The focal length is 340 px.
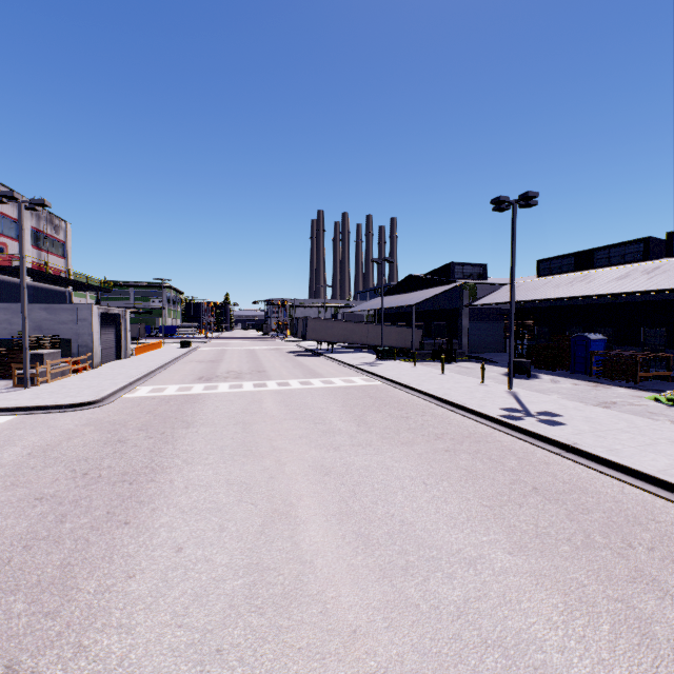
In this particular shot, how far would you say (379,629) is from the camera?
4.14m

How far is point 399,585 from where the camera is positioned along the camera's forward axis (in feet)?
15.9

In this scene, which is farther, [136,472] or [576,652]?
[136,472]

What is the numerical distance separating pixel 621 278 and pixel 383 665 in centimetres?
2899

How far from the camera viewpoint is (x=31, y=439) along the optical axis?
427 inches

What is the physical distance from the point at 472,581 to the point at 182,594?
4114 mm

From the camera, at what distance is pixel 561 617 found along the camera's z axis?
431 cm

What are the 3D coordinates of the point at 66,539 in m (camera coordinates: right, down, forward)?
(-4.68, 3.52, 5.84)

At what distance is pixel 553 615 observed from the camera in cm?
434

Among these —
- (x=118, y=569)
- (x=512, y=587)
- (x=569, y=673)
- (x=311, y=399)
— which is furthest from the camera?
(x=311, y=399)

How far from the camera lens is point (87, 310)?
82.8ft

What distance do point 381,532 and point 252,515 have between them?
2520 millimetres

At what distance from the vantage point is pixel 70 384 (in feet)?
62.4

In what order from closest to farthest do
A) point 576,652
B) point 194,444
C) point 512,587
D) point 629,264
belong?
1. point 576,652
2. point 512,587
3. point 194,444
4. point 629,264

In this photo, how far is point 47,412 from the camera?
1399cm

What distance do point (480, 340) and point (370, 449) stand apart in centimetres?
3089

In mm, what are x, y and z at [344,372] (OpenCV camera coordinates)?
(610, 2724, 26016)

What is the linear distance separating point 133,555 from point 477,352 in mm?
36706

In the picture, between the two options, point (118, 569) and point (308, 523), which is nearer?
point (118, 569)

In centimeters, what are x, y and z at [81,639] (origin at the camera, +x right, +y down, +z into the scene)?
(-303, 359, 400)

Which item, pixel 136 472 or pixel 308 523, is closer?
pixel 308 523

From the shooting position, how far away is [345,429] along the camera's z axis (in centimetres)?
1200

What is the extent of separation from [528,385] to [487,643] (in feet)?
60.4
